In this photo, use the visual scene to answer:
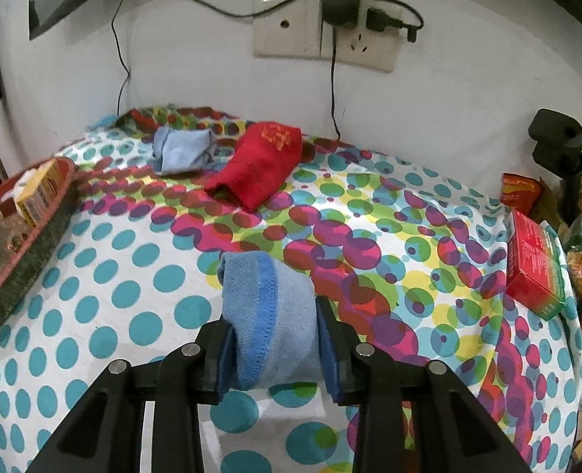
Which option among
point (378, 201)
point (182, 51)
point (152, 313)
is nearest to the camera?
point (152, 313)

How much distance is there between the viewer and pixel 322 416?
0.339ft

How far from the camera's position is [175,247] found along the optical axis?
18.0 centimetres

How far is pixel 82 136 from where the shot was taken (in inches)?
12.52

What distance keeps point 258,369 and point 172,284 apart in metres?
0.102

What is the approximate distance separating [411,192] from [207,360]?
249mm

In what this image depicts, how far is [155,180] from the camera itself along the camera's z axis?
24.9cm

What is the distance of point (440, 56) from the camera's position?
185mm

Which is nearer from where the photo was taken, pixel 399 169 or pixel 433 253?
pixel 433 253

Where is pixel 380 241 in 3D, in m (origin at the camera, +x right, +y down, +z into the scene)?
(0.073, 0.004, 0.192)

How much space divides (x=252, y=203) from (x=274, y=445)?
18.1cm

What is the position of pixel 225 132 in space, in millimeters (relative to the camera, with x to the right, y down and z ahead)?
(-95, -154, 334)

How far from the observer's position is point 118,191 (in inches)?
9.12

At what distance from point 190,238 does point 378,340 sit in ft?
0.513

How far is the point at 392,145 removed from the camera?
0.283 metres

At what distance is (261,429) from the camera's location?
97mm

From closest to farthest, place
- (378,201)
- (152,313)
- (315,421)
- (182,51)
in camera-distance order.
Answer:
(315,421)
(152,313)
(378,201)
(182,51)

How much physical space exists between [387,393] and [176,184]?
0.847 ft

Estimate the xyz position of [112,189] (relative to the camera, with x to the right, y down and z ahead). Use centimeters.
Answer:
(-21.0, -5.7, 23.5)

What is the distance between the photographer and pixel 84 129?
42.4 cm

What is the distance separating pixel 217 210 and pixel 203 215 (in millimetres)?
13

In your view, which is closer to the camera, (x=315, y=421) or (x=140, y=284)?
(x=315, y=421)

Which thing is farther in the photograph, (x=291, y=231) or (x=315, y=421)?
(x=291, y=231)
